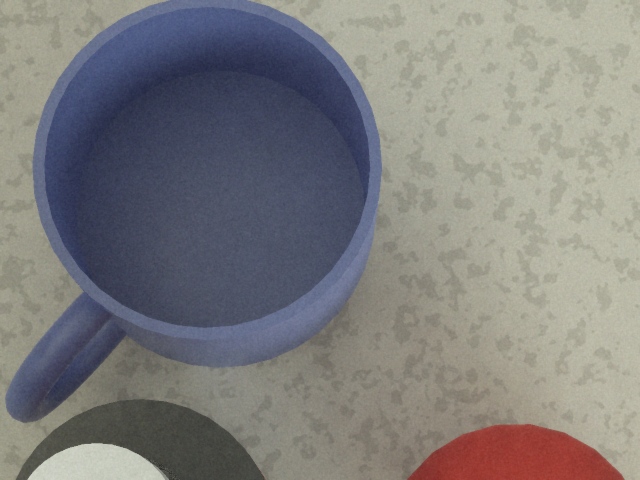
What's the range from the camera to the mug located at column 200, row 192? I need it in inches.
Roughly 24.9in.
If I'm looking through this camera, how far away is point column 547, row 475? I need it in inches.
Roughly 22.3in.
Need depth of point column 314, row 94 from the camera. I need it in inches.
Roughly 24.6in.
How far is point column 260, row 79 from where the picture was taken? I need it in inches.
Roughly 25.1in.
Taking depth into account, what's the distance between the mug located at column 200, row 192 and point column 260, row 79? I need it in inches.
Roughly 1.5in.
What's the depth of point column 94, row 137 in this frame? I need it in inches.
Roughly 24.8in.
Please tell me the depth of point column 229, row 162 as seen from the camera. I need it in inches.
Roughly 25.0in.
